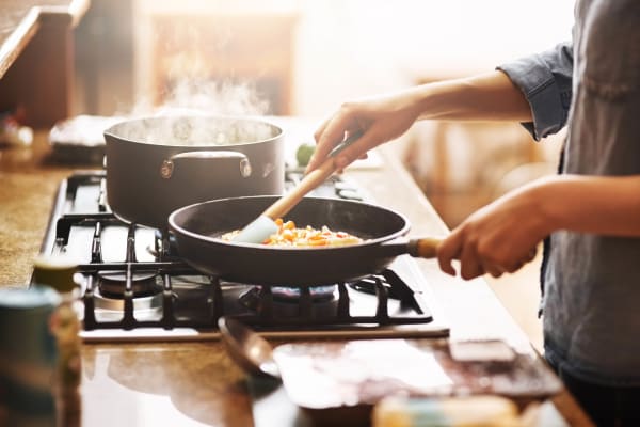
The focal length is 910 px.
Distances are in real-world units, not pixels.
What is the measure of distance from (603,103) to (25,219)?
4.05 feet

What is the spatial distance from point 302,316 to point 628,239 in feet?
1.50

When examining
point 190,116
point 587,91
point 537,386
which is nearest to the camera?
point 537,386

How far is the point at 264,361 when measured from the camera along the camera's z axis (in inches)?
43.4

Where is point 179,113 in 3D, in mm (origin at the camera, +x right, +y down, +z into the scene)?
(-294, -209, 1908)

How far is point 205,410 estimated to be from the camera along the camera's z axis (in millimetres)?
1047

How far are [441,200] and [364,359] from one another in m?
4.14

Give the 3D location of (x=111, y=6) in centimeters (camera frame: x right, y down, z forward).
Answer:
(-112, -111, 490)

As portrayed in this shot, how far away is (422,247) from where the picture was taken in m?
1.22

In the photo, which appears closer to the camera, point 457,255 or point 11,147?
point 457,255

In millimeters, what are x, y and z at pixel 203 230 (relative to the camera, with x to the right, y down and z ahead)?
(-189, 27, 1474)

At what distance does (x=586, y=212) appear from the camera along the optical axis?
104 cm

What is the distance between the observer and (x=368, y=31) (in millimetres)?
5457

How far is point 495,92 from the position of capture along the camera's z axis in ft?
5.10

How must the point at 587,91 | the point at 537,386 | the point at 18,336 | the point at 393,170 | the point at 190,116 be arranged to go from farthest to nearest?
the point at 393,170 → the point at 190,116 → the point at 587,91 → the point at 537,386 → the point at 18,336

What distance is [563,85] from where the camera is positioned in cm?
151

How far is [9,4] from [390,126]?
43.9 inches

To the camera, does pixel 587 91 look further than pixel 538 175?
No

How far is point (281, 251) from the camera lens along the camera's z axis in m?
1.20

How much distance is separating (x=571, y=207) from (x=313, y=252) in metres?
0.34

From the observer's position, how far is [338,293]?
1.39 metres

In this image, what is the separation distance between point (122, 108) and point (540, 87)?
317 centimetres

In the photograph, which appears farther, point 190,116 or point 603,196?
point 190,116
